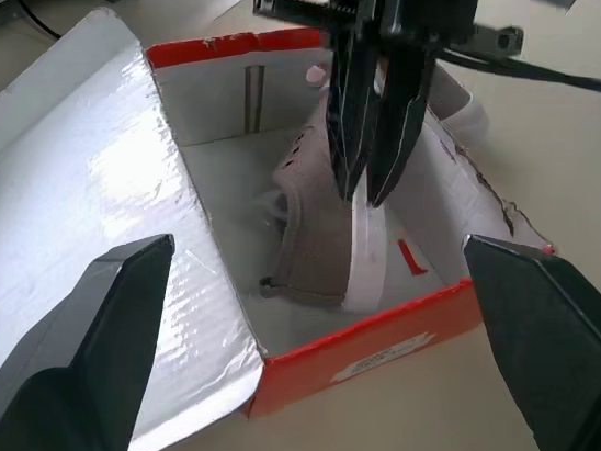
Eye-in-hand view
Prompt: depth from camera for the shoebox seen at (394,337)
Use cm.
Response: 18.9

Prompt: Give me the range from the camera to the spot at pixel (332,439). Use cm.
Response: 20.9

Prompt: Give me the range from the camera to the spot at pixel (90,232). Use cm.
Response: 19.3

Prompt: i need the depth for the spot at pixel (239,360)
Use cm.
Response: 14.5

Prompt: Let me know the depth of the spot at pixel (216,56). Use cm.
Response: 26.5

